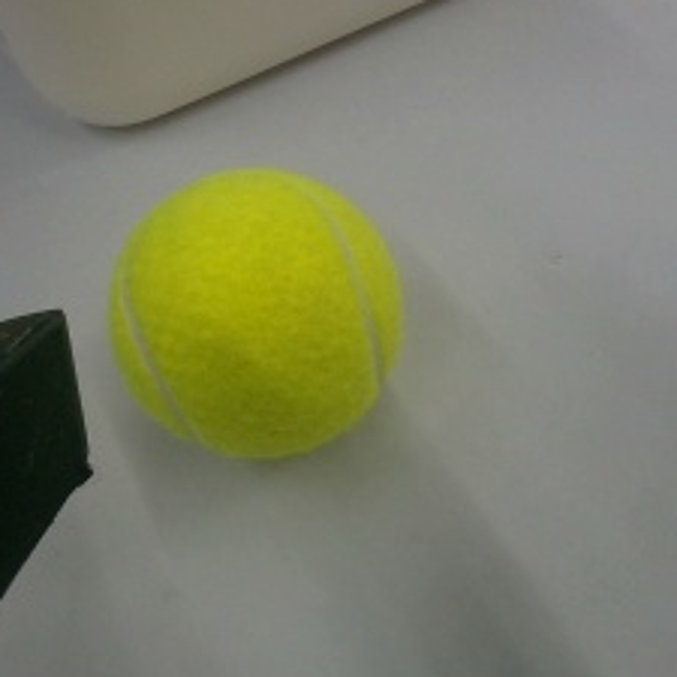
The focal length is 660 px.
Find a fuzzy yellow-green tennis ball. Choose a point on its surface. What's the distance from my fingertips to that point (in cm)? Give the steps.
Where the fingertips would meet: pixel (408, 380), depth ≈ 11.2 cm
Fuzzy yellow-green tennis ball: pixel (254, 311), depth ≈ 12.6 cm
Forward = object depth − fingertip depth = 12.6 − 11.2 = 1.4 cm
Right of the fingertips ≈ -2.9 cm
Down from the fingertips ≈ -1.2 cm
Total distance = √(forward² + right² + down²) = √(1.4² + (-2.9)² + (-1.2)²) = 3.4 cm
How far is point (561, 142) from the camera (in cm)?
23.6
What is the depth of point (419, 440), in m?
0.174
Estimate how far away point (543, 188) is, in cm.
22.4
